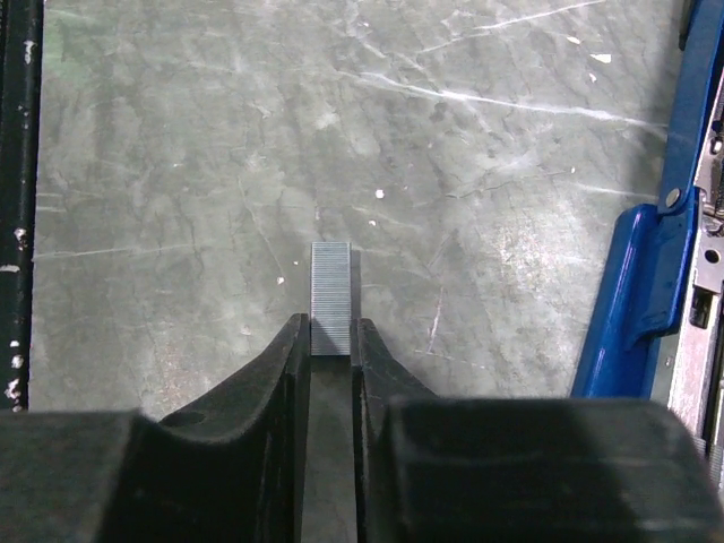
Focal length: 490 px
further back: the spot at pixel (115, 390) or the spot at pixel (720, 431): The spot at pixel (115, 390)
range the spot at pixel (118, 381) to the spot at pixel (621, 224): 169 mm
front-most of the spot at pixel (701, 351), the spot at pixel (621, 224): The spot at pixel (701, 351)
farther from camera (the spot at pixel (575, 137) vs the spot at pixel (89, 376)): The spot at pixel (575, 137)
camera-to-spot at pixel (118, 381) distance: 149 mm
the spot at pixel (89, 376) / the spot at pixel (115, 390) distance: 10 mm
